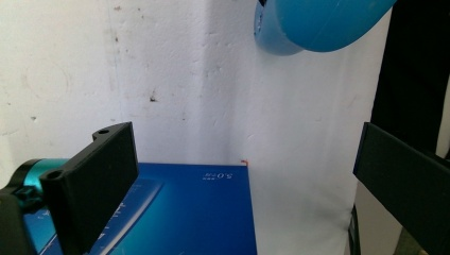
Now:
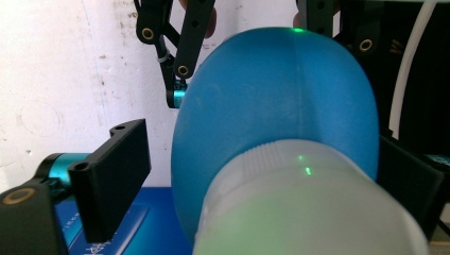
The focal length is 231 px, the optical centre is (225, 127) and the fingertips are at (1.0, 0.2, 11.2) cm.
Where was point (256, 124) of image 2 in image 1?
out of view
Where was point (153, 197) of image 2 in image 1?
[167, 173]
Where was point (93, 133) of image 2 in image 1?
[104, 98]
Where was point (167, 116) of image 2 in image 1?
[187, 80]
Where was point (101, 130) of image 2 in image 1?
[113, 95]
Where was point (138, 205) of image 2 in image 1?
[150, 180]
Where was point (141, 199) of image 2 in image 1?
[153, 174]
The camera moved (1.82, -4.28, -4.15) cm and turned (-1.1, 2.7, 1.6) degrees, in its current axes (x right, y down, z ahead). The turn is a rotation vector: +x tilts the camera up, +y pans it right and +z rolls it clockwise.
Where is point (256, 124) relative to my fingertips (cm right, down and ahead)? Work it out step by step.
Same point in image 1: out of view, so can't triangulate
Estimated depth ≈ 6.3 cm
Right of the camera = (x - centre x) * depth / focal length = (256 - 225) * 6.3 / 231 = 0.8 cm
Down from the camera = (y - centre y) * depth / focal length = (124 - 127) * 6.3 / 231 = -0.1 cm
From the fingertips = (right, down, depth) - fingertips = (0.8, -0.1, 6.3) - (1.0, 0.2, 11.2) = (-0.2, -0.3, -4.9) cm
Would the fingertips close on that exact spot? maybe
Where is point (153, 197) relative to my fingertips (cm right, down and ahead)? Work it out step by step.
Same point in image 1: (167, 173)
Lens distortion: small
With the camera's turn undone = (167, 173) rotated by (1.1, -2.7, -1.6) degrees = (157, 171)
Shift in y = 171 - 197 = -26 px
Pixels from centre = 171 - 127 = 44 px
Depth = (focal length * move down - pixels from centre * move ahead) / shift = (231 * (-4.28) - 44 * (-4.15)) / (-26) = (-988.68 - (-182.6)) / (-26) = -806.08 / (-26) = 31.0 cm
Right of the camera = (x - centre x) * depth / focal length = (153 - 225) * 31.0 / 231 = -9.7 cm
Down from the camera = (y - centre y) * depth / focal length = (197 - 127) * 31.0 / 231 = 9.4 cm
From the fingertips = (right, down, depth) - fingertips = (-9.7, 9.4, 31.0) - (1.0, 0.2, 11.2) = (-10.7, 9.2, 19.8) cm
Would the fingertips close on that exact spot? no
